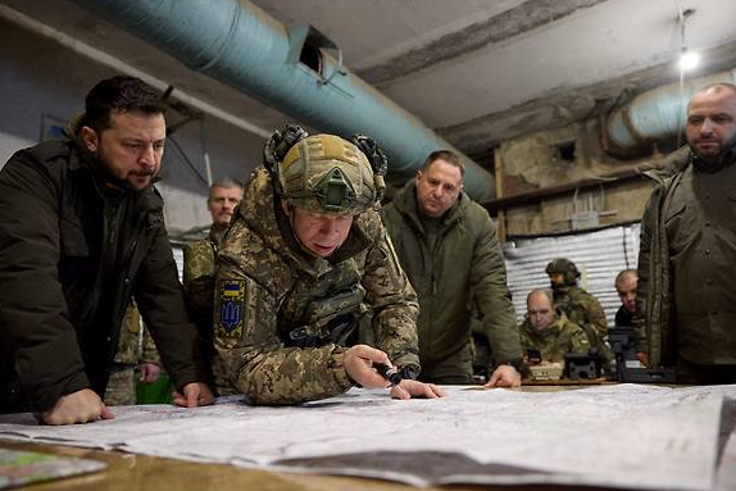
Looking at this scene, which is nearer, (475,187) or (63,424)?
(63,424)

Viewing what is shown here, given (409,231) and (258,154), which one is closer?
(409,231)

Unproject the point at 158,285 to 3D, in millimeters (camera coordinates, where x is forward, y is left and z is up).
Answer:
(1560, 644, -122)

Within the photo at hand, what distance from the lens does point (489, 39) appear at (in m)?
3.96

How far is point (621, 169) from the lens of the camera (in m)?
5.31

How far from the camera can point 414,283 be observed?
266cm

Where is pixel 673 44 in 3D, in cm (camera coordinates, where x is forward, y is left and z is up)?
(415, -243, 160)

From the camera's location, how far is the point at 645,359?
2.54 m

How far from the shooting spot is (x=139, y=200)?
153 cm

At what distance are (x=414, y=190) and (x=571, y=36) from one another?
224 cm

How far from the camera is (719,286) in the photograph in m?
2.32

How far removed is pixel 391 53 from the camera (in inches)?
162

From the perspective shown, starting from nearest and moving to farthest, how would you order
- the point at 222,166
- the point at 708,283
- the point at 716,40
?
the point at 708,283, the point at 716,40, the point at 222,166

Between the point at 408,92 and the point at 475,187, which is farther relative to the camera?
the point at 475,187

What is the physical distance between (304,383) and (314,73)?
256 cm

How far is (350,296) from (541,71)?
11.9 feet

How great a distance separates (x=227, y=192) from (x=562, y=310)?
3.93m

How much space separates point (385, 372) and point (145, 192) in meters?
0.91

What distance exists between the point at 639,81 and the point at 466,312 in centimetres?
334

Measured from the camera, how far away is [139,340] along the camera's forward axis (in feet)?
11.3

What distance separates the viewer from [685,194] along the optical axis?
8.25 feet

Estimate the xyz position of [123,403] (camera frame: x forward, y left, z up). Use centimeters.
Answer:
(332, 160, -103)

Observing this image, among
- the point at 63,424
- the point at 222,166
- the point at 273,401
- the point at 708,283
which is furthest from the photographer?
the point at 222,166
